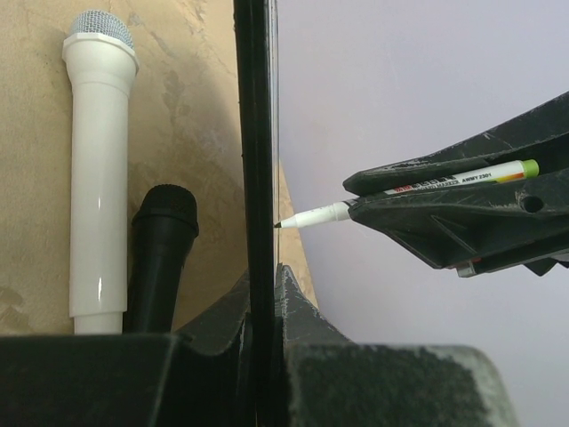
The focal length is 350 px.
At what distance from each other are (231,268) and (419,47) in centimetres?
49.8

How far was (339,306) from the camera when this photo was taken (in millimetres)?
664

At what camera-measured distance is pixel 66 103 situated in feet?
0.797

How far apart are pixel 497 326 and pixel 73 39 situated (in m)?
0.667

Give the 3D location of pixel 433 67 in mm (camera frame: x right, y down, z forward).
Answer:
(245, -255, 588)

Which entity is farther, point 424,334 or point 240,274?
point 424,334

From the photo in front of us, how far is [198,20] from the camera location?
1.561 feet

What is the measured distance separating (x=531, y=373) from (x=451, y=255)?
0.524 meters

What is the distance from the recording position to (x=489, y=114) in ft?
1.835

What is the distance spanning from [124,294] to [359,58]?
583mm

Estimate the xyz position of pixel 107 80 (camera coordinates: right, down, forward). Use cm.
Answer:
(-12.5, -9.3, 23.4)

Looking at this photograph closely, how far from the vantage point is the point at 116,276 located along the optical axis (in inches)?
8.30

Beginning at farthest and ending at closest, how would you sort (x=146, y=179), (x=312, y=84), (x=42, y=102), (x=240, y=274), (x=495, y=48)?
(x=312, y=84) > (x=495, y=48) > (x=240, y=274) > (x=146, y=179) > (x=42, y=102)

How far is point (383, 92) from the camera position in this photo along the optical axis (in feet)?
2.031

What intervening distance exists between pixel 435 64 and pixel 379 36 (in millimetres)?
112

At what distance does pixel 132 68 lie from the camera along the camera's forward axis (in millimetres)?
254

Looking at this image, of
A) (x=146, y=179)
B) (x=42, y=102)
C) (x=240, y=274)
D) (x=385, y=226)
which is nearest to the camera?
(x=385, y=226)

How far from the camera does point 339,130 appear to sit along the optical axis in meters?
0.650

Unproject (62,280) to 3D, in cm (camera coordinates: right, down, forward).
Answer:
(-13.8, 3.9, 20.8)

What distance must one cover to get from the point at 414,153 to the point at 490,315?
0.300 m

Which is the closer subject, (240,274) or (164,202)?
(164,202)

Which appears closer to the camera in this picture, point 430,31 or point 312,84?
point 430,31

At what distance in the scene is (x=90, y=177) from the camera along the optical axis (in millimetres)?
217
